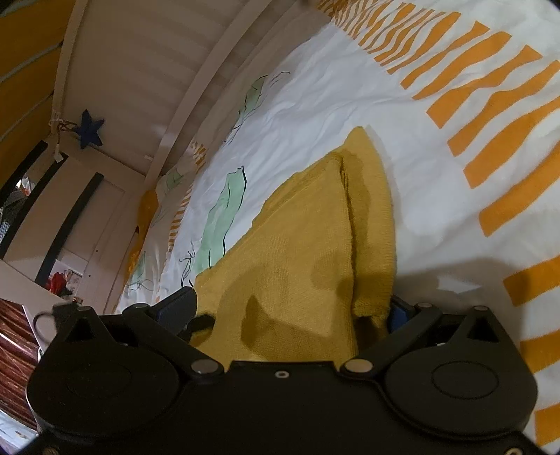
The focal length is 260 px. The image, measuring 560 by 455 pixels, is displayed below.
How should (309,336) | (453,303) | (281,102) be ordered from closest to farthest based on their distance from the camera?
(453,303) → (309,336) → (281,102)

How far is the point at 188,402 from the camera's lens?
4.3 centimetres

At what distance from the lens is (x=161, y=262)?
85.4cm

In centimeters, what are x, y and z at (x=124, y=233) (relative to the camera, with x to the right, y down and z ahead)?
(-82.5, 2.7, 119.0)

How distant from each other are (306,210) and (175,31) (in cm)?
111.4

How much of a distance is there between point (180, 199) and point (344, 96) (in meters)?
0.909

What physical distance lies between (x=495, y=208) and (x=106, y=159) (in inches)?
66.96

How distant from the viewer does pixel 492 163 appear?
90 mm

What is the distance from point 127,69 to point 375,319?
4.474 feet

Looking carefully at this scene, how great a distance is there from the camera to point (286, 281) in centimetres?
15.6

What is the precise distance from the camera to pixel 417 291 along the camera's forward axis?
105 millimetres

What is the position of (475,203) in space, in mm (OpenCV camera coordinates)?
(86, -11, 94)

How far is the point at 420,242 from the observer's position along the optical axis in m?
0.114

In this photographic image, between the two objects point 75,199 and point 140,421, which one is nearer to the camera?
point 140,421

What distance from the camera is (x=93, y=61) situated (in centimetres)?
83.3

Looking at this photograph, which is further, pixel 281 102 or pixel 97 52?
pixel 97 52

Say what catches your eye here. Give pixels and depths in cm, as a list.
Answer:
- blue star (89, 129): 110.3 cm
- slatted white rail (201, 82): 95.3 cm

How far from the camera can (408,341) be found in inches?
2.52
